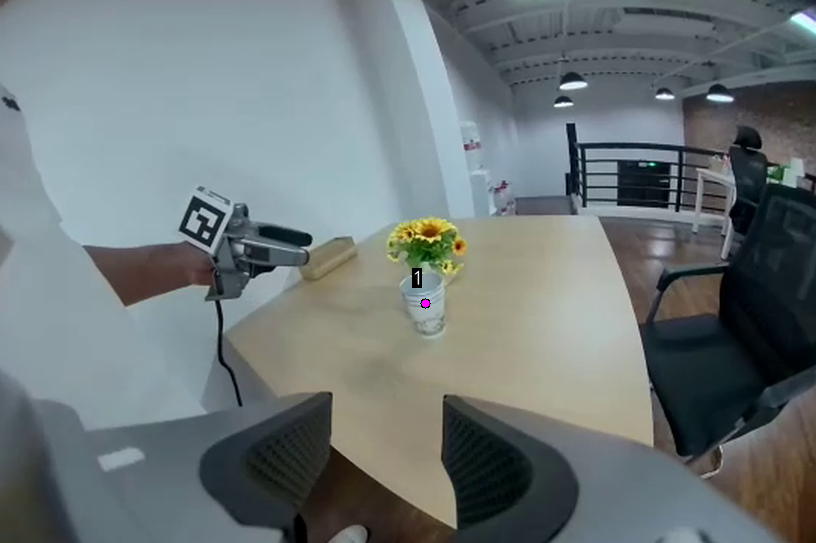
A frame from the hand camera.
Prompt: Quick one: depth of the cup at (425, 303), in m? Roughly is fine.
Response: 0.37

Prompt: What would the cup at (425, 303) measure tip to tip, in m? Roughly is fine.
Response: 0.11

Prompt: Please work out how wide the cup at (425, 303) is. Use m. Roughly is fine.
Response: 0.07

